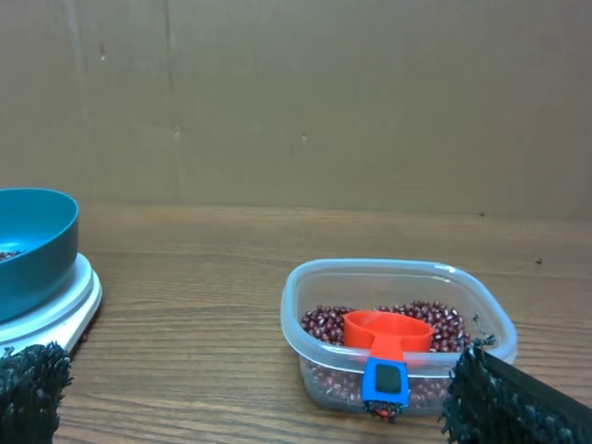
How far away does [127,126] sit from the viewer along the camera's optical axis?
58.3 centimetres

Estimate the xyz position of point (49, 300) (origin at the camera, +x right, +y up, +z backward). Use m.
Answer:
(-0.215, -0.068, -0.331)

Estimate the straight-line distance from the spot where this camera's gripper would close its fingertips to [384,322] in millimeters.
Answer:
232

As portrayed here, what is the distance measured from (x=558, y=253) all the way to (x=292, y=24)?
452 millimetres

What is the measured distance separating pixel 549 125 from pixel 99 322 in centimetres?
62.4

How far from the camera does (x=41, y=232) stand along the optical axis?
0.40 metres

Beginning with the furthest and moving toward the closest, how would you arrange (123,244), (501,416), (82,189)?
(82,189) → (123,244) → (501,416)

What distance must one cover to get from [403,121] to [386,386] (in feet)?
1.42

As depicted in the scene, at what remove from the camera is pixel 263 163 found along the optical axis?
0.61 metres

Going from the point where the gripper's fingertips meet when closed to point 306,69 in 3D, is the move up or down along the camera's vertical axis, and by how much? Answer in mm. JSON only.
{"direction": "up", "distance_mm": 244}

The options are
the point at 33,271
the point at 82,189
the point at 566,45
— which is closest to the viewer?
the point at 33,271

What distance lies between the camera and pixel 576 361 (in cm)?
36.3

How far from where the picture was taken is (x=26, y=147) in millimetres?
596

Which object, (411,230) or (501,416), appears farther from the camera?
(411,230)

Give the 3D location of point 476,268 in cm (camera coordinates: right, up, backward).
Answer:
(21.3, -5.5, -49.4)

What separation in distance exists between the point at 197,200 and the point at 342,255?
26.1 cm

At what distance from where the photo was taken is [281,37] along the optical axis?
53.5 centimetres

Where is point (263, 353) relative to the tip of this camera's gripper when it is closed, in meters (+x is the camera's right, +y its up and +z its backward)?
(-0.021, -0.080, -0.255)

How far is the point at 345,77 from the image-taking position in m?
0.56

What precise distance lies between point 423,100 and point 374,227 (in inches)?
7.42

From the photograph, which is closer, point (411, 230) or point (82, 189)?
point (411, 230)

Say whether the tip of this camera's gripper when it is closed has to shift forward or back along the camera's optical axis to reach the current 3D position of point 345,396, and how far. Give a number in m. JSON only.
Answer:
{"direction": "forward", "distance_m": 0.186}

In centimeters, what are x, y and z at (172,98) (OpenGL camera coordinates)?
(-18.0, 18.0, -56.6)

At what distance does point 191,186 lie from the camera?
0.62 meters

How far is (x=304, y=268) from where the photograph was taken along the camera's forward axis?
33.7 cm

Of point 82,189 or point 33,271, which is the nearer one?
point 33,271

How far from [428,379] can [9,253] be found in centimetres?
40.3
